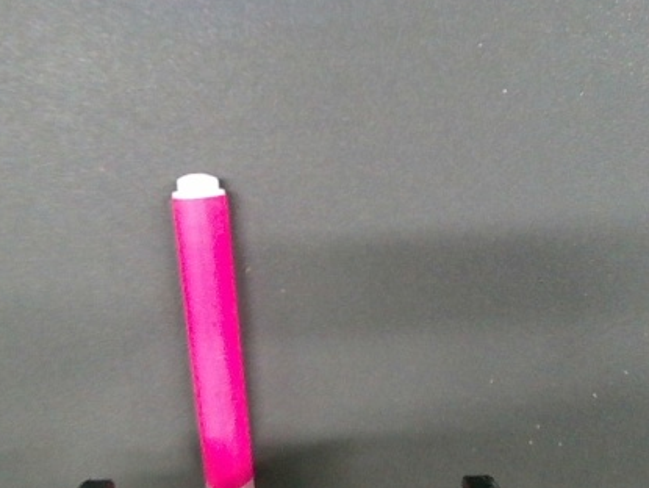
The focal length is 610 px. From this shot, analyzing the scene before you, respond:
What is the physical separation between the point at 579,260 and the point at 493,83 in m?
0.061

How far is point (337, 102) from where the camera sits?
181mm

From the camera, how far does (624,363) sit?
194 millimetres

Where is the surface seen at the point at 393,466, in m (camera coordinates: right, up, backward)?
(0.023, -0.074, -0.197)

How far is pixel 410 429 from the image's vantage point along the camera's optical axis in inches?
7.68

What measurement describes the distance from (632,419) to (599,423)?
0.011 meters

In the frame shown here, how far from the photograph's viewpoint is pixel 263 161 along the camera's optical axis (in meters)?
0.182

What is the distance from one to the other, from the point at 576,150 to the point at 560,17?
0.039m

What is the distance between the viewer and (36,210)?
0.182 m

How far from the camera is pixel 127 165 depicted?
181 mm

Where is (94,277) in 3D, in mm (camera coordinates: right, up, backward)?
(-70, -10, -185)

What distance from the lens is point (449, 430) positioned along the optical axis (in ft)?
0.642

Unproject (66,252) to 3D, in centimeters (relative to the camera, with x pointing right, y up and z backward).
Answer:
(-7.8, -0.3, -18.4)

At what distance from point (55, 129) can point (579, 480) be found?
20.2 centimetres

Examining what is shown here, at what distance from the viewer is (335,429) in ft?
0.638

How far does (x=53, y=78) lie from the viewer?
17.7cm

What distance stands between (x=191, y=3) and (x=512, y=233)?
0.116 meters

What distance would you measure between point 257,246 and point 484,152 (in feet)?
0.243
